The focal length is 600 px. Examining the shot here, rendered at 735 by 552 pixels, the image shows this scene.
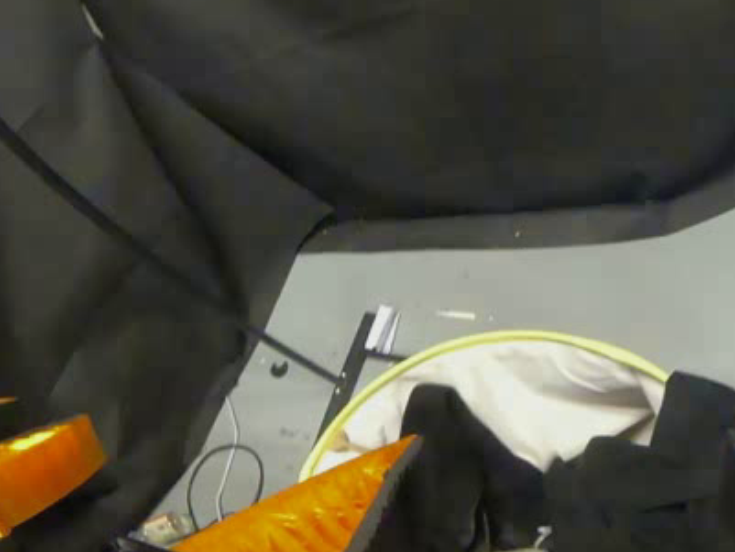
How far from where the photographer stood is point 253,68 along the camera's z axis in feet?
3.413

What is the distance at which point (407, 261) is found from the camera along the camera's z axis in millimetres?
1352

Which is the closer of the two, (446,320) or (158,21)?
(158,21)

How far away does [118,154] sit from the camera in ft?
3.961

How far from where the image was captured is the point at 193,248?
1419 mm

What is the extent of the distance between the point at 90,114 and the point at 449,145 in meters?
0.777

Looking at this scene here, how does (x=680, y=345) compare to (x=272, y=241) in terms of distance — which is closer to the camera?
(x=680, y=345)

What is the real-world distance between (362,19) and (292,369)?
867mm

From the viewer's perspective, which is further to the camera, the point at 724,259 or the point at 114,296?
the point at 114,296

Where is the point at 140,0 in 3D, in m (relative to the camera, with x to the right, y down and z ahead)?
(-0.485, -0.545, 0.961)

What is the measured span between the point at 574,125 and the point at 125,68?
900mm

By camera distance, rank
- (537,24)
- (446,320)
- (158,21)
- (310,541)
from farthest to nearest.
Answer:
(446,320), (158,21), (537,24), (310,541)

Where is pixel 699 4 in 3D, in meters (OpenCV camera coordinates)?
(0.464, -0.457, 0.679)

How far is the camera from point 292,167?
4.191ft

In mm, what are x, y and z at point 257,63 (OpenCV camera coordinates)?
(-229, -427, 1027)

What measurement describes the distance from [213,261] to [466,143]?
742 mm

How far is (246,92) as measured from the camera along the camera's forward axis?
3.587 ft

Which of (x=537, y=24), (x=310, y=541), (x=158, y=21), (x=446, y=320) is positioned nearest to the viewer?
(x=310, y=541)

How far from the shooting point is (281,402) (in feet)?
4.378

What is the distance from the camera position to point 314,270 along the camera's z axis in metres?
1.499

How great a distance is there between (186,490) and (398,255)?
0.882 meters

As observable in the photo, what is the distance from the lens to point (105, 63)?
106.5cm

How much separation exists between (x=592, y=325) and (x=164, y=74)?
1014 mm
